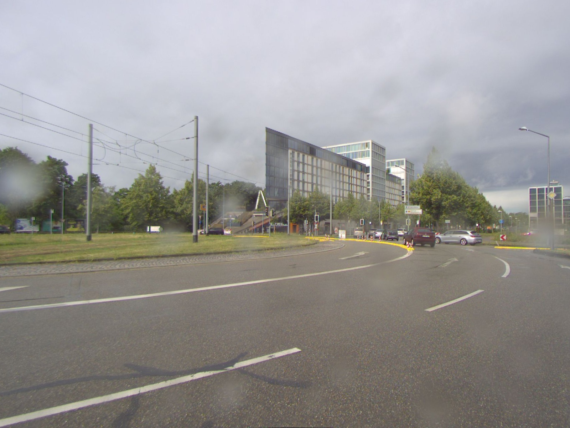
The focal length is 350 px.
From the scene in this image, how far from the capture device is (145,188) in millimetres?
68142

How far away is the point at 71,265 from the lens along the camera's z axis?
34.8 ft

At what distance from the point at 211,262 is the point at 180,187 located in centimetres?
6222

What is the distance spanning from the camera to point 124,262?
37.3 ft

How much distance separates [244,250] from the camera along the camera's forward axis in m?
16.0

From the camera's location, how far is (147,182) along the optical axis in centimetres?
6923

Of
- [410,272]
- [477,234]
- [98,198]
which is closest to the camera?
[410,272]

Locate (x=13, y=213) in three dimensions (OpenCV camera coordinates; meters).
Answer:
(-54.99, -0.13, 73.20)

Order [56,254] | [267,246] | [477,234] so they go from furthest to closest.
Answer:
[477,234] > [267,246] > [56,254]

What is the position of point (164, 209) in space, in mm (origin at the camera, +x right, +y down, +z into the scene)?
(-23440, -740, 69634)

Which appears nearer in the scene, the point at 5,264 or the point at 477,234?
the point at 5,264

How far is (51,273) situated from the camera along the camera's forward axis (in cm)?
970

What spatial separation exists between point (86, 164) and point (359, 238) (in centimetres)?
2669

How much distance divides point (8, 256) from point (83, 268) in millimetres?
5242

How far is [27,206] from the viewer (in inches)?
2859

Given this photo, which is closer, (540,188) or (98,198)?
(540,188)

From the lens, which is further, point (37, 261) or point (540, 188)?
point (540, 188)

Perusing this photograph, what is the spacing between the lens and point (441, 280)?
8.97m

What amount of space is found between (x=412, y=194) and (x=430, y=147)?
9.60 meters

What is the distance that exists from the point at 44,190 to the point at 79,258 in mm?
75519

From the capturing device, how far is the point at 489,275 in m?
9.80

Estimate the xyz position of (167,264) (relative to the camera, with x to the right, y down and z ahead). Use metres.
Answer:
(-3.71, 1.56, 11.30)

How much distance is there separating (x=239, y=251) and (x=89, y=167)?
18.3 m
